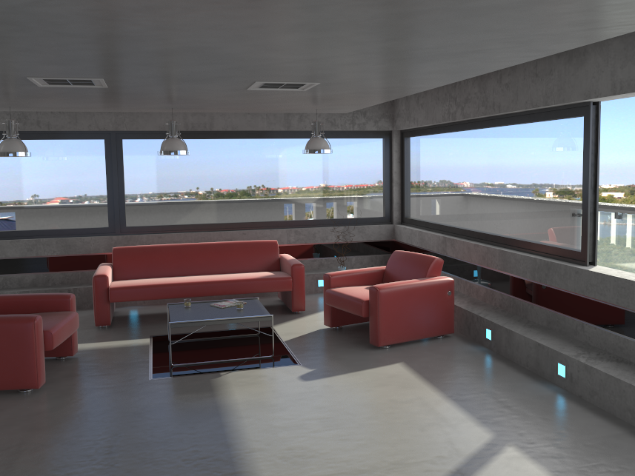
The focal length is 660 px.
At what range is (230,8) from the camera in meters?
2.98

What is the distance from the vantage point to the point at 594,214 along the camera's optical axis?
5.97 metres

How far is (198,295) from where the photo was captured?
26.7ft

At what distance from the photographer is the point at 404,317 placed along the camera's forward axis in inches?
273

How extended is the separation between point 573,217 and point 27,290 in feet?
23.0

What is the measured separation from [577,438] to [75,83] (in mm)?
4870

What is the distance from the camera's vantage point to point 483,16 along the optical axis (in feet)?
10.5

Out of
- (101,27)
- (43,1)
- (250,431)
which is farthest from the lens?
(250,431)

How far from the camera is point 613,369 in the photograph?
5.11 meters

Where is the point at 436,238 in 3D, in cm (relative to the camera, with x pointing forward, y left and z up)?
(890, -162, 0)

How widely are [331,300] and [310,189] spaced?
10.5 feet

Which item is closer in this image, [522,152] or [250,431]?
[250,431]

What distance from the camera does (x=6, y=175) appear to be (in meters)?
9.18

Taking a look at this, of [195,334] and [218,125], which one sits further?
[218,125]

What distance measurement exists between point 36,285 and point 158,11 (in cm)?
724

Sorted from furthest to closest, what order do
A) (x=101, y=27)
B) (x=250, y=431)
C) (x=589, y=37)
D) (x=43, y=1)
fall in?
(x=250, y=431) → (x=589, y=37) → (x=101, y=27) → (x=43, y=1)

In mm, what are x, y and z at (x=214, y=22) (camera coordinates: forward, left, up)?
(3269, 512, 1074)

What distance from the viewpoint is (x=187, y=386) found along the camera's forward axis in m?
5.85

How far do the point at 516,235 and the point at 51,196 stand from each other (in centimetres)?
635

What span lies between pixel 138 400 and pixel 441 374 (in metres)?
2.66

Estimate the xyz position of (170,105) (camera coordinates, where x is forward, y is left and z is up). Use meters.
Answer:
(7.60, 1.69, 1.53)

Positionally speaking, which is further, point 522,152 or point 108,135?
point 108,135

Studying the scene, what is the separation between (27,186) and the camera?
365 inches
